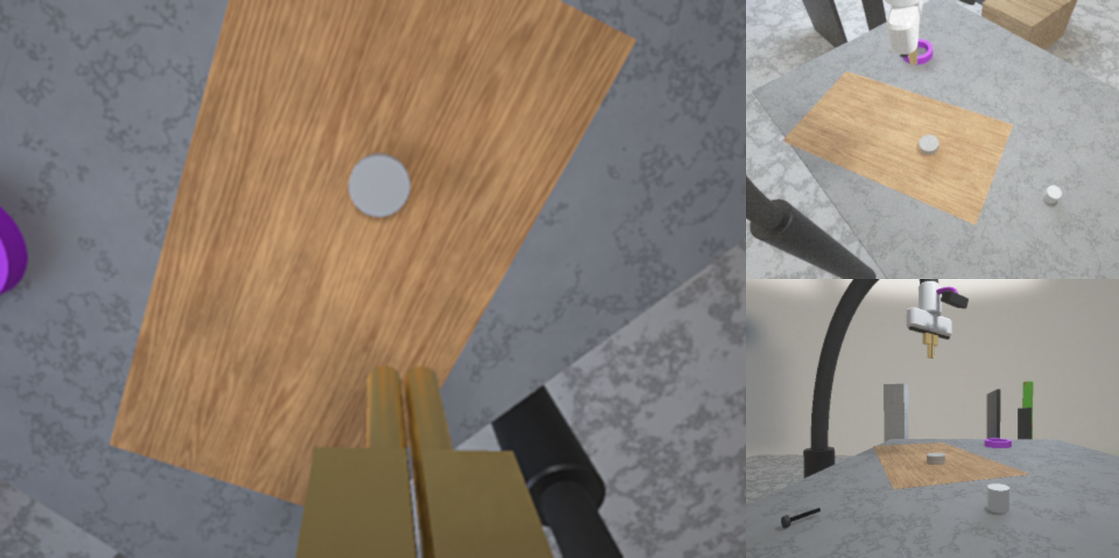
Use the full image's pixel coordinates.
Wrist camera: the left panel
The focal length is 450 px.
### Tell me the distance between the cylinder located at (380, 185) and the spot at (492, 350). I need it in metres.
0.200

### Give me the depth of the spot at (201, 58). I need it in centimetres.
35.2

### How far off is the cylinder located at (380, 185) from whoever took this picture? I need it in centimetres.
36.5

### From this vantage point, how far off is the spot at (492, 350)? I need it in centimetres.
44.3

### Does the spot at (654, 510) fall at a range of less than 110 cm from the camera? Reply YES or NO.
NO.

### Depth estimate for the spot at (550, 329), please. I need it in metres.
0.435

